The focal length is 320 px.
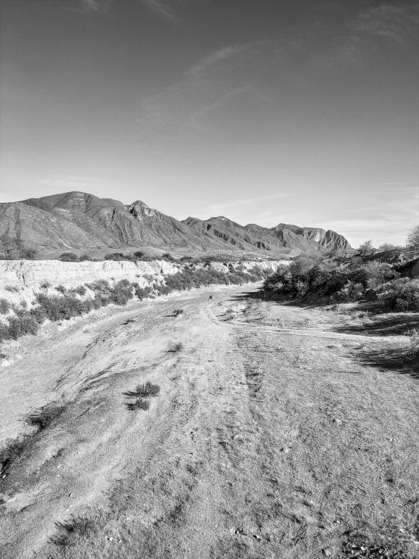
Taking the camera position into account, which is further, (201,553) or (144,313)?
(144,313)

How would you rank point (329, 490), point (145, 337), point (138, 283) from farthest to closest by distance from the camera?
1. point (138, 283)
2. point (145, 337)
3. point (329, 490)

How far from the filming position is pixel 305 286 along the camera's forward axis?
32.1 meters

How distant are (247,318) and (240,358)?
31.4 feet

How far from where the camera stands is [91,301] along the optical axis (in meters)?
30.1

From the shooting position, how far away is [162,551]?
5262mm

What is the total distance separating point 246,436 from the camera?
27.3 ft

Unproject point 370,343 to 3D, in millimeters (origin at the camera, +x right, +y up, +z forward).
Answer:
(7436, -2926, 14820)

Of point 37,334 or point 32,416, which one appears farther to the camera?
point 37,334

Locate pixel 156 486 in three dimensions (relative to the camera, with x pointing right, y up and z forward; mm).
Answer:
(-1124, -4353, 6785)

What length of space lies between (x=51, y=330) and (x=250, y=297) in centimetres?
2159

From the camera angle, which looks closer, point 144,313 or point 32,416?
point 32,416

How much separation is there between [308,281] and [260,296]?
609 cm

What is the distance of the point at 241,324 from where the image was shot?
22.1m

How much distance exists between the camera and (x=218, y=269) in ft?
189

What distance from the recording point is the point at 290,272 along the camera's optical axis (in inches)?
1433

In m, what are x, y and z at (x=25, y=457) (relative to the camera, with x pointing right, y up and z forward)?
(-4.62, -4.46, 8.07)

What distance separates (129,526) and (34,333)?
19349 mm

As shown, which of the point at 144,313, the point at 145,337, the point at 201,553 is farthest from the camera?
the point at 144,313

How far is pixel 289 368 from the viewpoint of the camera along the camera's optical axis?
12.7 m

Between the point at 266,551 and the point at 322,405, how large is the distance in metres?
5.03

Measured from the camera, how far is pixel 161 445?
824 cm

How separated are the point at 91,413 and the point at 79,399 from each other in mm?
1785
